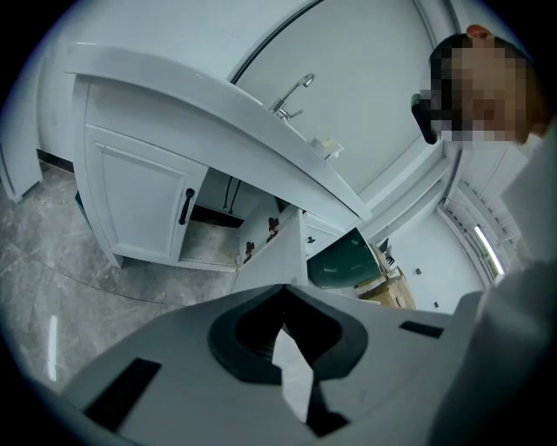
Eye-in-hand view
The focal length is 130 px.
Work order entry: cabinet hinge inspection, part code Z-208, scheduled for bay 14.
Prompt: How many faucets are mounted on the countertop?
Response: There is one faucet on the countertop.

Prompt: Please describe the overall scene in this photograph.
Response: A white cabinet with a countertop and a metal faucet stands on a grey, marble-patterned floor, and an open door reveals its interior. A large mirror is mounted above the counter, and a dark green container stands beyond the cabinet. Part of a grey and black gripper fills the foreground, and a person with a pixelated face appears at the upper right.

Prompt: Estimate the camera's range to the black handle at column 184, row 206. Answer in a sentence.
Response: It's roughly 25.6 cm from the lens.

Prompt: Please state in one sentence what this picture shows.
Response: The picture shows a tilted, wide-angle view of a room with a white vanity cabinet, one door of which is open, beneath a mirror, with part of a gripper in the foreground.

Prompt: Could you figure out which of the surface at column 369, row 233 and the surface at column 205, row 295 is farther away? Answer in a sentence.
Response: The surface at column 369, row 233 is the more distant one.

Prompt: Nearer to camera: the surface at column 188, row 285, or the surface at column 375, row 293? Tell me briefly.
Response: Looks like the surface at column 188, row 285.

Prompt: How far is the surface at column 215, row 151 from me, looking through this camera? Tell me briefly.
Response: Roughly 20.8 cm from the viewpoint.

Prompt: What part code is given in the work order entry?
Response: The part code given is Z-208.

